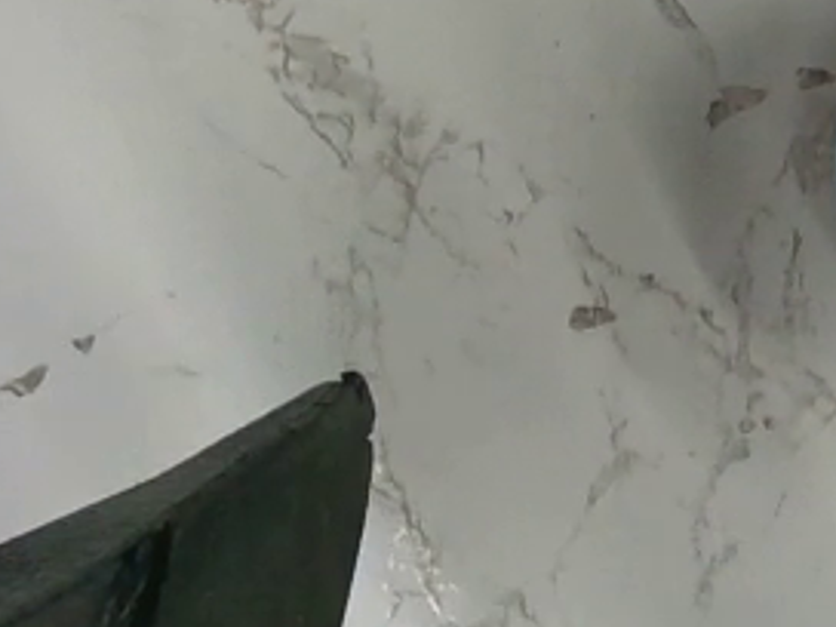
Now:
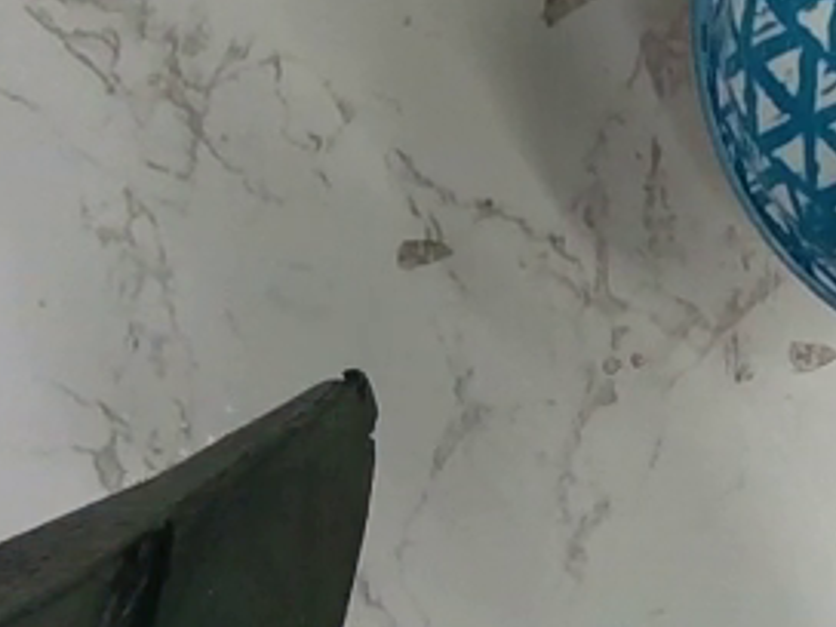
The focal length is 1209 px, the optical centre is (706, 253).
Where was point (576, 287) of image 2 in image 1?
[720, 355]
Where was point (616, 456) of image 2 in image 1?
[745, 505]
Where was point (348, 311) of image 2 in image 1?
[525, 363]
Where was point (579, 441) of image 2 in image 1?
[714, 489]
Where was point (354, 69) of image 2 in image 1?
[545, 156]
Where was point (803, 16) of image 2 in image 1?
out of view
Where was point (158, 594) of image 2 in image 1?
on the gripper
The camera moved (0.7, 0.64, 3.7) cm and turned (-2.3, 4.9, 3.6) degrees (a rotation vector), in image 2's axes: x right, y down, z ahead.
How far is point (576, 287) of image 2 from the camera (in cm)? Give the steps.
Same point in image 1: (720, 355)
Lens distortion: small
Corrected for the turn = (720, 355) rotated by (2.3, -4.9, -3.6) degrees = (621, 309)
Disparity in x = 621 - 576 = 45 px
Pixels from centre = 621 - 706 = -85 px
Depth = (focal length · move right - pixels from centre · move ahead) / disparity = (1209 · 0.7 - (-85) · 3.7) / 45 = (846.3 - (-314.5)) / 45 = 1160.8 / 45 = 25.8 cm
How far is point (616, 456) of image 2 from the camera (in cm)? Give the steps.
Same point in image 1: (745, 505)
Lens distortion: small
Corrected for the turn = (745, 505) rotated by (2.3, -4.9, -3.6) degrees = (656, 455)
Disparity in x = 656 - 616 = 40 px
Pixels from centre = 656 - 706 = -50 px
Depth = (focal length · move right - pixels from centre · move ahead) / disparity = (1209 · 0.7 - (-50) · 3.7) / 40 = (846.3 - (-185)) / 40 = 1031.3 / 40 = 25.8 cm
